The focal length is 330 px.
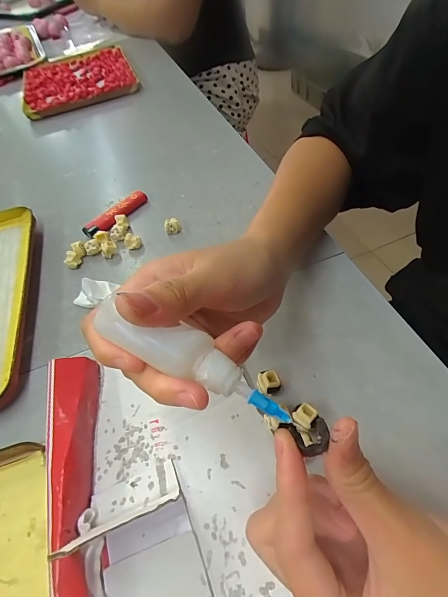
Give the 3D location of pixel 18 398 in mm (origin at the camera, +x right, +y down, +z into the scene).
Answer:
(-156, 76, 254)

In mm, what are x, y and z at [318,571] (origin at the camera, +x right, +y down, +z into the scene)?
(34, 99, 121)

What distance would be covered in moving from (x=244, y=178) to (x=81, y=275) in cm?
21.0

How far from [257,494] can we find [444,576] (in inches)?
3.93

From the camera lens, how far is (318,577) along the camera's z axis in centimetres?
12.0

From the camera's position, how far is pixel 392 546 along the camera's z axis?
124mm

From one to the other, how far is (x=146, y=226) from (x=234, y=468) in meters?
0.260

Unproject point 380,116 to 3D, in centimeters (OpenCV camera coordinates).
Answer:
(12.6, -14.7, 26.9)

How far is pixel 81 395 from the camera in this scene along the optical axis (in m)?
0.228

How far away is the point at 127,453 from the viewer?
0.219 metres

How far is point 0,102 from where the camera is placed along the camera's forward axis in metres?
0.654

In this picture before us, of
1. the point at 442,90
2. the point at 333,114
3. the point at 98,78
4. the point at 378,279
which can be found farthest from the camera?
the point at 378,279

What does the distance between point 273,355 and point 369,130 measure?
20.7cm

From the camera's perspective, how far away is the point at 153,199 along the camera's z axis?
1.269 feet

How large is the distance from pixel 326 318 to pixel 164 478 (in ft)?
0.542

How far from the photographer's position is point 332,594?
119mm

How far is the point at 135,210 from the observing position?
1.239 ft

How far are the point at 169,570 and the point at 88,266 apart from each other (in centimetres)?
25.8

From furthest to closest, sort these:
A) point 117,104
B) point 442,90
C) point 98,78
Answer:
1. point 98,78
2. point 117,104
3. point 442,90

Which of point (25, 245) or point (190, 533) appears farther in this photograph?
point (25, 245)

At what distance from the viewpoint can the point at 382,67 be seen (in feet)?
0.862

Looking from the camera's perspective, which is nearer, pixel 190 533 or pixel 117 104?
pixel 190 533

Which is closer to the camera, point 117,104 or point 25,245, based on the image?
point 25,245
